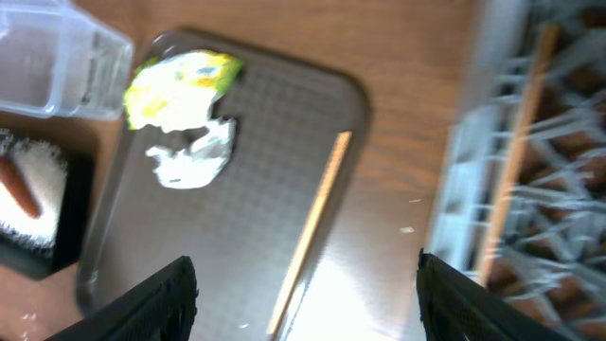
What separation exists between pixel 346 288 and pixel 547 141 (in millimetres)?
236

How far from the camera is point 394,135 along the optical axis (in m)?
0.32

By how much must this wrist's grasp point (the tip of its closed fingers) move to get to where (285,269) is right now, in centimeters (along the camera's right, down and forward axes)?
(-1.7, 7.8, 25.2)

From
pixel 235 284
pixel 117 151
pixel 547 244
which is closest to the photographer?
pixel 547 244

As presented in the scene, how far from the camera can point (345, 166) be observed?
0.33m

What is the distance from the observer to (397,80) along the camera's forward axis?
0.32 meters

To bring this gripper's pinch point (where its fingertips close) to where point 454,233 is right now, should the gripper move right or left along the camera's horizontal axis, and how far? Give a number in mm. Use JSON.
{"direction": "right", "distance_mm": 123}

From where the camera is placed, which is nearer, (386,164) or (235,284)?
(386,164)

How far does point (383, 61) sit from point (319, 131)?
3.86 inches

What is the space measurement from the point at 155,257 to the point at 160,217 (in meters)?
0.05

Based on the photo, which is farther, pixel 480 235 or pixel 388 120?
pixel 388 120

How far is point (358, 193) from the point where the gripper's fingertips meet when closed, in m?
0.24

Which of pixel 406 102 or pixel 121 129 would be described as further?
pixel 121 129

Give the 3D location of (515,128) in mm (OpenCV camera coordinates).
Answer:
(189, -36, 268)

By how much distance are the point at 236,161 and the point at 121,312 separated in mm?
309

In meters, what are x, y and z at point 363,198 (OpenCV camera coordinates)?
(0.066, 0.031, 0.326)

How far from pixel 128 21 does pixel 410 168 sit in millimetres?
418

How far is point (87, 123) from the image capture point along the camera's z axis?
0.44 metres

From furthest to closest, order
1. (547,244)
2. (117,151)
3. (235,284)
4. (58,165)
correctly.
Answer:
(58,165) > (117,151) > (235,284) > (547,244)

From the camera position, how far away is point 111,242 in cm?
42.2

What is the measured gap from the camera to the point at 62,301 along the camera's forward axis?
45.3cm

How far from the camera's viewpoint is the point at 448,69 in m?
0.30

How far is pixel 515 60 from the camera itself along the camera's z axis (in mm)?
271

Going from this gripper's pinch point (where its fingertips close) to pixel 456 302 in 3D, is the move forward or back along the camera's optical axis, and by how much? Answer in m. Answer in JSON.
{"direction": "back", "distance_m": 0.026}

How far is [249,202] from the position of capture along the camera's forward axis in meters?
0.36

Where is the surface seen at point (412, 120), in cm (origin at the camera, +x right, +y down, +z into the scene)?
(11.4, -4.9, 31.1)

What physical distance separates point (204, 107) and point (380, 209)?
0.741 ft
